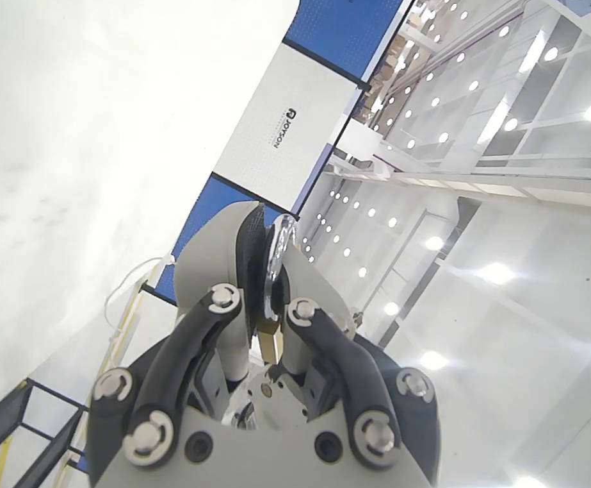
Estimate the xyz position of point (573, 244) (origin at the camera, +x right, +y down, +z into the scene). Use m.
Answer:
(3.574, 0.003, 4.010)

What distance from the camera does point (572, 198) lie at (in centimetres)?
394.5

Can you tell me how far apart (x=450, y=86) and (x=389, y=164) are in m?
1.994

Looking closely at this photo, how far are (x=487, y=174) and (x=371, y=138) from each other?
238.1 centimetres

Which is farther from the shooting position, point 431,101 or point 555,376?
point 431,101

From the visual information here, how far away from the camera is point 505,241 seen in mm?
4741

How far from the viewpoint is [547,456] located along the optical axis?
373.3 cm

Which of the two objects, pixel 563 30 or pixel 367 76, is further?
pixel 563 30

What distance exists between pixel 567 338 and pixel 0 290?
5168 mm

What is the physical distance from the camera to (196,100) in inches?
12.89

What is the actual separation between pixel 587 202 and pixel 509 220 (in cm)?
101.3

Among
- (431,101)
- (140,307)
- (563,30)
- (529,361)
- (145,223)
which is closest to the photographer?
(145,223)

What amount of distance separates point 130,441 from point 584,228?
5384mm

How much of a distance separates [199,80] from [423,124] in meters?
7.533

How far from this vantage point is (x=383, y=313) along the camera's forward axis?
6397mm

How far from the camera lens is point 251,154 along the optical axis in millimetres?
2660

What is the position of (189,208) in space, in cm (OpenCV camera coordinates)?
(-21.9, -7.3, 61.5)

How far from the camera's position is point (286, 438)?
0.065m

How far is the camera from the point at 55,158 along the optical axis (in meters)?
0.162

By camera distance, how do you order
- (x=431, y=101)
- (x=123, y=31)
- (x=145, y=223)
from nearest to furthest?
(x=123, y=31) < (x=145, y=223) < (x=431, y=101)

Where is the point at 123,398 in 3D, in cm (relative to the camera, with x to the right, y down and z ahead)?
(-4.1, 3.8, 7.1)

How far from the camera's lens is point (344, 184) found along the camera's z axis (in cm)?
810.2
